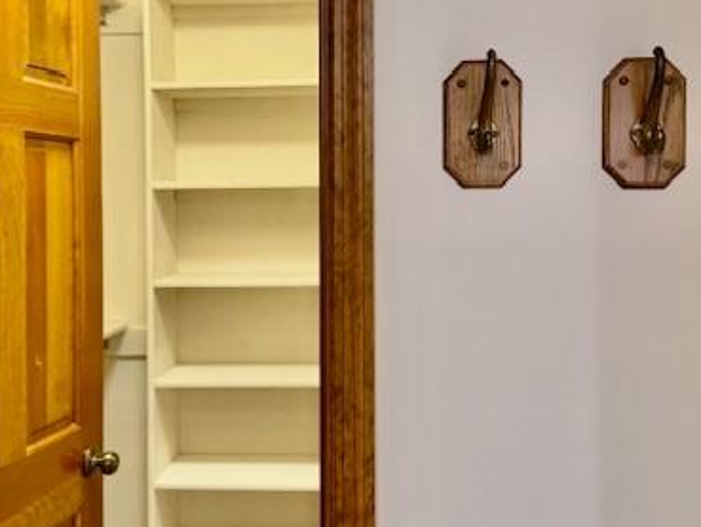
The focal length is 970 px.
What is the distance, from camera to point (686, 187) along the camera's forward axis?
1.22 m

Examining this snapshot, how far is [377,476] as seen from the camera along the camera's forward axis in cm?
125

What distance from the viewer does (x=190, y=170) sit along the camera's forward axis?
3.16m

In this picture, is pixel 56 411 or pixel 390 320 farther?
pixel 56 411

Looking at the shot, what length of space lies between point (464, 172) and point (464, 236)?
0.27 feet

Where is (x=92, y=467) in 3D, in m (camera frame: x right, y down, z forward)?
(-0.54, 0.43, 2.05)

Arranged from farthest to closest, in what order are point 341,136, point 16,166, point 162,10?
point 162,10
point 16,166
point 341,136

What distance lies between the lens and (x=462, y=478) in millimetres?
1249

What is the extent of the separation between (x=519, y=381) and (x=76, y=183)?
112 centimetres

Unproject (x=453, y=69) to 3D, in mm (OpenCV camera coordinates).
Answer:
(129, -244, 1214)

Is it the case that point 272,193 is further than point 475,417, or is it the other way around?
point 272,193

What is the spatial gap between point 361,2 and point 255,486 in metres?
1.97

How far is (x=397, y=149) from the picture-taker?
4.00 ft

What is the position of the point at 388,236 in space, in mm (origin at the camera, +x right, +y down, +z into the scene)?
(48, -34, 1226)

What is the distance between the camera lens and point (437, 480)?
1249 millimetres

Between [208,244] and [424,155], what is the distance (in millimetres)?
2022

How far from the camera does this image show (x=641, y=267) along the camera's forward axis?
48.3 inches

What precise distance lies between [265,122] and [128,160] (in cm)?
50

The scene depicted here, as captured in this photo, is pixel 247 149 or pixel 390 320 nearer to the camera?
pixel 390 320

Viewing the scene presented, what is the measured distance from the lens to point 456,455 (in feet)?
4.09

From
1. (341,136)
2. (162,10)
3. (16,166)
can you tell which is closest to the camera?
(341,136)

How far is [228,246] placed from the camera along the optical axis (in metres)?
3.16

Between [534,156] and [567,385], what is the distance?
0.95ft
